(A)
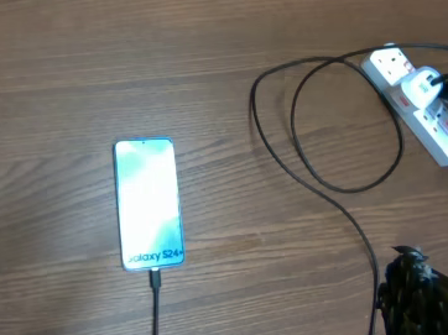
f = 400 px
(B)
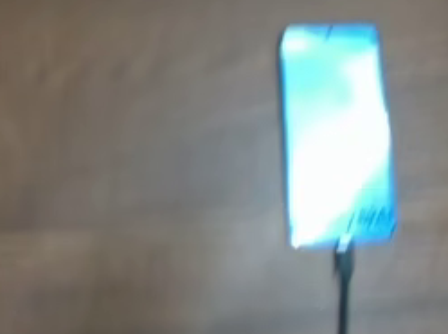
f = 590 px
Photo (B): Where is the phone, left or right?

right

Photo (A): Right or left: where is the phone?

left

